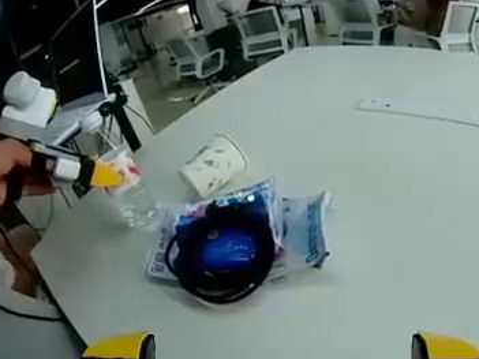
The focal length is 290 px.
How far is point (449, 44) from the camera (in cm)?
167.9
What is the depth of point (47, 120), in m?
0.239
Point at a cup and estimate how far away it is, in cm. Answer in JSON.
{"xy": [221, 161], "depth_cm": 37.9}
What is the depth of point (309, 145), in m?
0.448
